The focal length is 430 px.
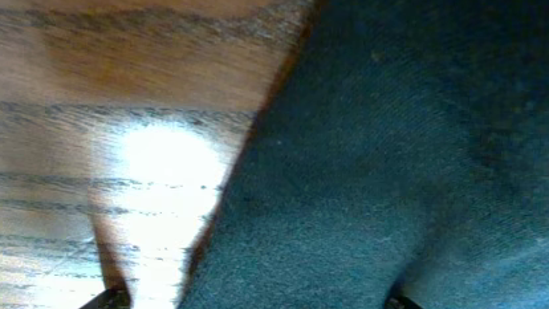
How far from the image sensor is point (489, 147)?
73 mm

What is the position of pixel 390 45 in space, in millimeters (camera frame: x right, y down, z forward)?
(16, -15, 62)

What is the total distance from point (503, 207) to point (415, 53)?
3.7cm

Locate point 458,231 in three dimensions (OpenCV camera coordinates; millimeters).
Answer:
(35, 15, 83)

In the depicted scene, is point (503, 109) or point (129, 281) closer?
point (503, 109)

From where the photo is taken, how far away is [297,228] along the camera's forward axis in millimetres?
80

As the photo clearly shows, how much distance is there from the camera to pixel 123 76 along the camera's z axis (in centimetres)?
6.3

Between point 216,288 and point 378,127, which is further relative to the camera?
point 216,288

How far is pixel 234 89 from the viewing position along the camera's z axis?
0.216 feet

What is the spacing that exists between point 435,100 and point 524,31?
15 mm

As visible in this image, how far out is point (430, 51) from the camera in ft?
0.20

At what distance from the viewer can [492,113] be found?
0.07 meters

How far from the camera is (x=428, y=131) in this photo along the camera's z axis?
0.07 m

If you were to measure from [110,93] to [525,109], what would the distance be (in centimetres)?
6.4

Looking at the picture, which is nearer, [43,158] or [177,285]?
[43,158]

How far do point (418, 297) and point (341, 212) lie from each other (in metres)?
0.03

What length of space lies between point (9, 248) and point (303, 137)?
0.06 meters

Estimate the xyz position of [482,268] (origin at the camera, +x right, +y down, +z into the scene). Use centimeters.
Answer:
(4.3, 2.4, 9.0)

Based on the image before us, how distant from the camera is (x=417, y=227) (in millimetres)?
82

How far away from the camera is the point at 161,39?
0.06 m

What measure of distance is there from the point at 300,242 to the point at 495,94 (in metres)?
0.04
